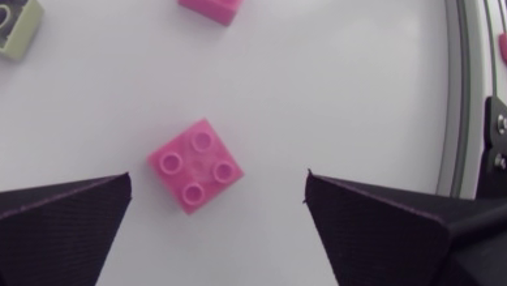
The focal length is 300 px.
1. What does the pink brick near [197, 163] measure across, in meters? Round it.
0.03 m
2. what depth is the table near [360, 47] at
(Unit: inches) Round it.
7 in
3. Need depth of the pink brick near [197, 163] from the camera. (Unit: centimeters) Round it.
13 cm
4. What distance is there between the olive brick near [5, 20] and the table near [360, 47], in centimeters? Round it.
21 cm
